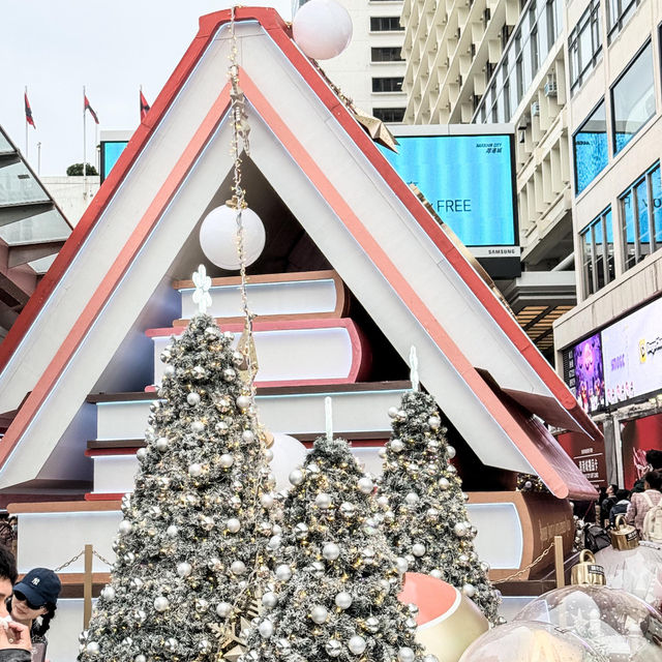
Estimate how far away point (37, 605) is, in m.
4.312
